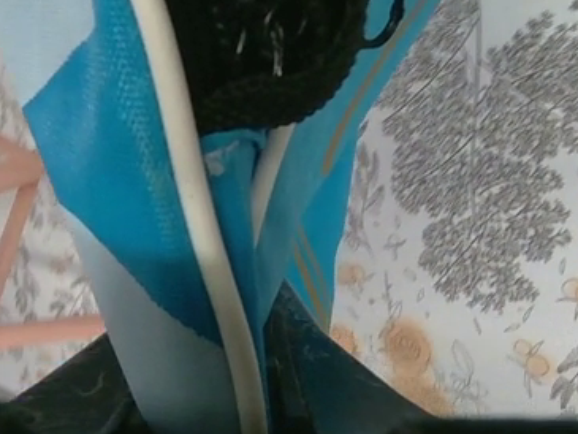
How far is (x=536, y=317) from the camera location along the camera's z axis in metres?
0.339

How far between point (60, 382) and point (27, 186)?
37.8cm

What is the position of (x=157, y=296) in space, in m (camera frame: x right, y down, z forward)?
(-0.016, 0.010, 0.082)

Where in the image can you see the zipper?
(257,10)

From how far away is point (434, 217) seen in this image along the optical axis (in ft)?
1.135

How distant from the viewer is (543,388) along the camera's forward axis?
35.0cm

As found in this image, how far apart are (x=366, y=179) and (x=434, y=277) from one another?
61 millimetres

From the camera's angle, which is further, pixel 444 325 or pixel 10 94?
pixel 10 94

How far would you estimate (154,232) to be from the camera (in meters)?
0.080

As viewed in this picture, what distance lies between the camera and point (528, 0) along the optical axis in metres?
0.291

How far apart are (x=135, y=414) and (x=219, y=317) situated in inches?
0.59

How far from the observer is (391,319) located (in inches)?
14.94

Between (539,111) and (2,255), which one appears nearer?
(539,111)

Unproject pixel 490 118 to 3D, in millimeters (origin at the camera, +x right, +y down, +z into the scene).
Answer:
(90, -45, 316)

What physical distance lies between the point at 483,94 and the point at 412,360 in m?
0.152

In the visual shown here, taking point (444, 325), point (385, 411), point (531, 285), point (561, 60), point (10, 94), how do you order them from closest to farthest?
1. point (385, 411)
2. point (561, 60)
3. point (531, 285)
4. point (444, 325)
5. point (10, 94)

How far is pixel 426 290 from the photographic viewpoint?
1.188ft

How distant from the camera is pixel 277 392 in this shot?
86mm
